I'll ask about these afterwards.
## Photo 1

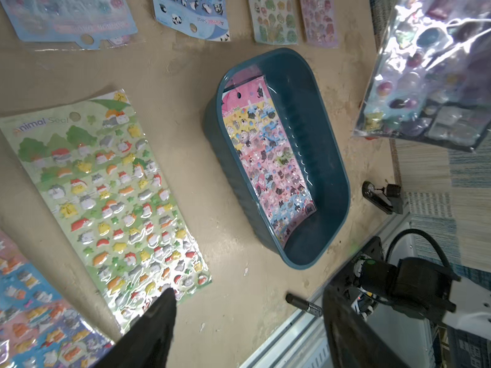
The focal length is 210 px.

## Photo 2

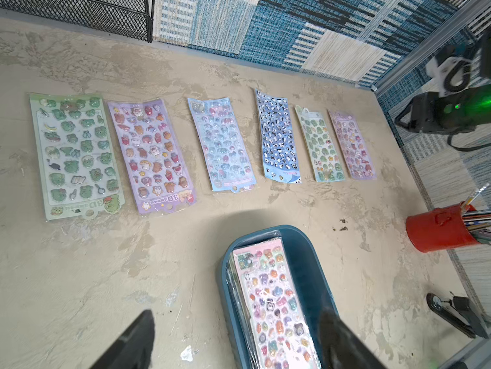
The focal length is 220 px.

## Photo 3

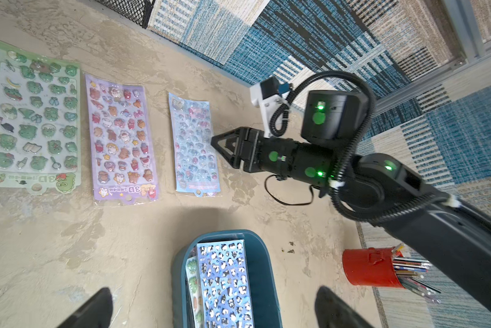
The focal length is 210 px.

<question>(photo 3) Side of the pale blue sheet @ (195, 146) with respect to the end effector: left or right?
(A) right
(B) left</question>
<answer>(B)</answer>
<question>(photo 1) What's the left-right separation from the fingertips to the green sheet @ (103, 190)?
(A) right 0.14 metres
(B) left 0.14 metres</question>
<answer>(B)</answer>
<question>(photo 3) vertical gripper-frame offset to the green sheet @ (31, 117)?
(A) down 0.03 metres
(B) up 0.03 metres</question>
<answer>(B)</answer>
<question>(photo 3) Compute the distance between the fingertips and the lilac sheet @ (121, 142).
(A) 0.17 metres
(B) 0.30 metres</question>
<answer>(B)</answer>
